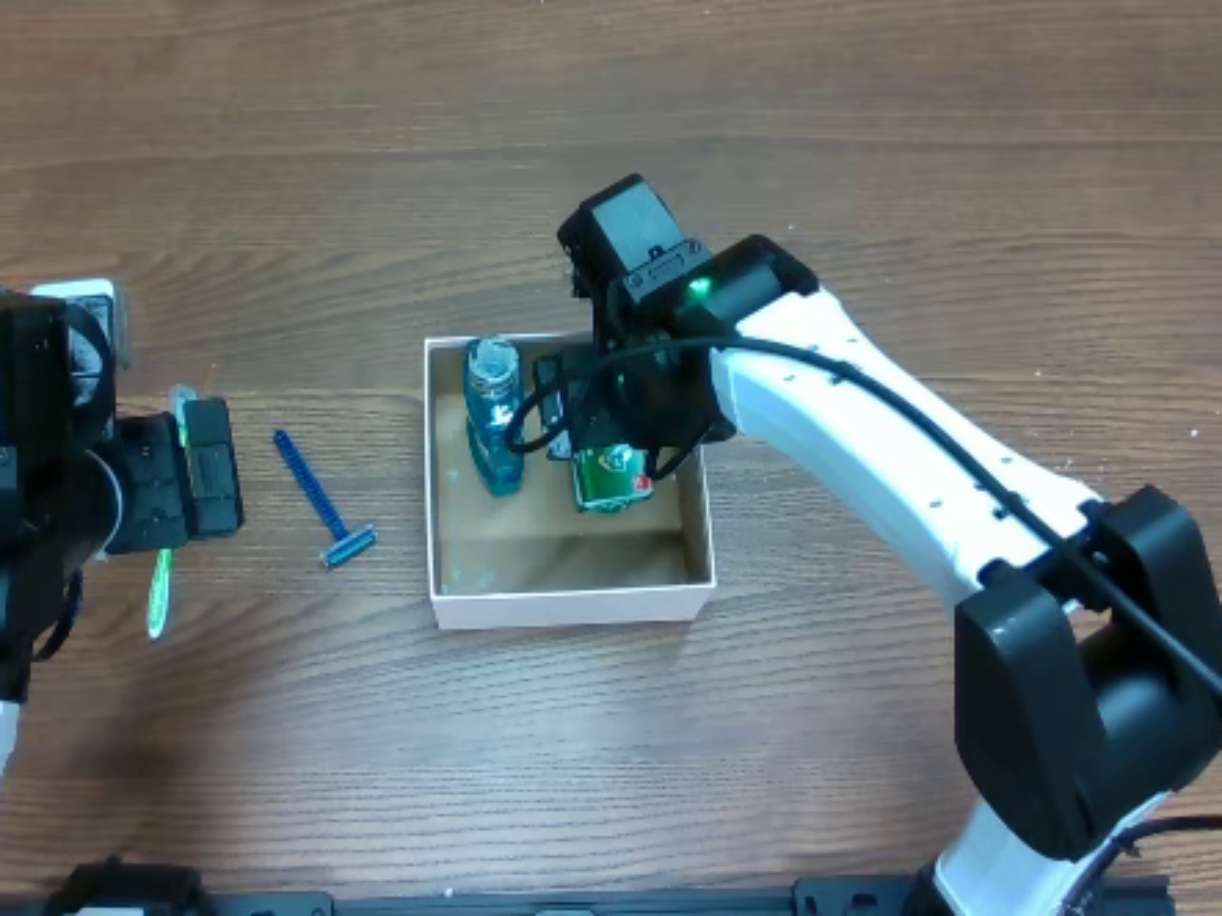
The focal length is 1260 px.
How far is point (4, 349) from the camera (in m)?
0.472
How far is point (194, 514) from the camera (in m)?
0.609
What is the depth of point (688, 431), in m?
0.780
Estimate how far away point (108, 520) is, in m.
0.561
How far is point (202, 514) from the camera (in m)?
0.620
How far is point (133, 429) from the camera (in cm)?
59.3
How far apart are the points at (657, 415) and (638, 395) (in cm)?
1.6
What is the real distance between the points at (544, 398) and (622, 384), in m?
0.069
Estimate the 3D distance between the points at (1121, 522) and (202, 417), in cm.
40.7
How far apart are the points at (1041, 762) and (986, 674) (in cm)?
3.6
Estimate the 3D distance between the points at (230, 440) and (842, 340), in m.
0.295
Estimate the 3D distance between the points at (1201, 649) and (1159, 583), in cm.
3.6
